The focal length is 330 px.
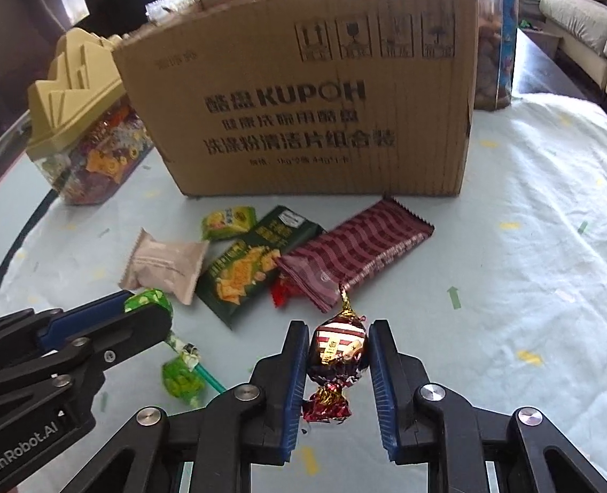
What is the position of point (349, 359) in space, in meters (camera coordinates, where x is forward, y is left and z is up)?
(0.095, -0.013, -0.034)

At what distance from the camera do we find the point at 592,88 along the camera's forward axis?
882 millimetres

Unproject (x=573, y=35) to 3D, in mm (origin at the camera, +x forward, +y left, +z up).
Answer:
(806, -1102, 898)

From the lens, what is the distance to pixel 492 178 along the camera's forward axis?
222 millimetres

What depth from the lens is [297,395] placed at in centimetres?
8.2

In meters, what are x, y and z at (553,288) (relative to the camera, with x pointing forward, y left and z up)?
(0.156, -0.149, -0.026)

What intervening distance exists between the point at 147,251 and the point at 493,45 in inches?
13.59

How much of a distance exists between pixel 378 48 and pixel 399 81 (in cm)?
2.3

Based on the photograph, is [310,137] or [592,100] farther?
[592,100]

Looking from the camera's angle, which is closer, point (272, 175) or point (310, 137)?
point (310, 137)

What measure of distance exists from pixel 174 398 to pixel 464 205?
0.751 ft

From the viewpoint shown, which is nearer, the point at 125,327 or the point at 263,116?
the point at 125,327

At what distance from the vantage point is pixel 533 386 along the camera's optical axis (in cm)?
12.7

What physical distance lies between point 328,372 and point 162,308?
0.09 meters

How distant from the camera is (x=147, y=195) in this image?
0.31m

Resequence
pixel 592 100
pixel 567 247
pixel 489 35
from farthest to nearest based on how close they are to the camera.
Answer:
pixel 592 100 > pixel 489 35 > pixel 567 247

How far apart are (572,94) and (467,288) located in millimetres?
363

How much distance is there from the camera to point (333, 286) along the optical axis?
0.17 metres

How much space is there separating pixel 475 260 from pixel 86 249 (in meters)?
0.34

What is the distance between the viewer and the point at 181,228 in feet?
0.86

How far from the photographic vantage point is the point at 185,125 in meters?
0.22

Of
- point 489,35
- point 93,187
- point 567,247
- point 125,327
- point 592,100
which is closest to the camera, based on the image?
point 125,327

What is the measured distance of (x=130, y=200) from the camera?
1.025 feet
